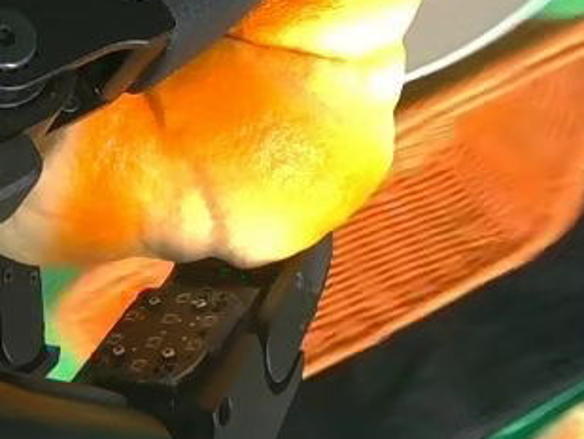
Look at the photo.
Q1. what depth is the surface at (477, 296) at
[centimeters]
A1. 88.6 cm, roughly.

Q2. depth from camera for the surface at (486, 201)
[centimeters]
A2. The depth is 45.6 cm.

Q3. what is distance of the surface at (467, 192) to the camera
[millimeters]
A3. I'd estimate 456 mm.

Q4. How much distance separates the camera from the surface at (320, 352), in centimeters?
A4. I'd say 43.7 cm.

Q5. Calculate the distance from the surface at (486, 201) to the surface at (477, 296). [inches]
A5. roughly 17.8 in

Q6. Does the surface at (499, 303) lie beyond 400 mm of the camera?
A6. yes

